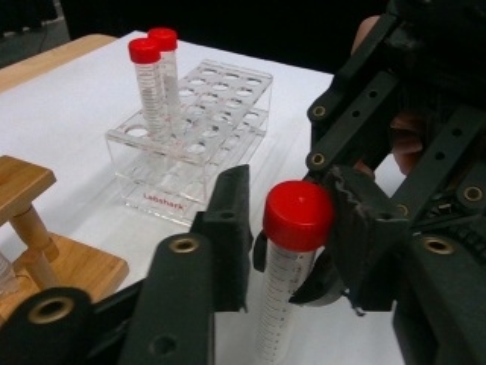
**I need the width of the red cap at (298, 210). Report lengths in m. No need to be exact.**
0.02 m.

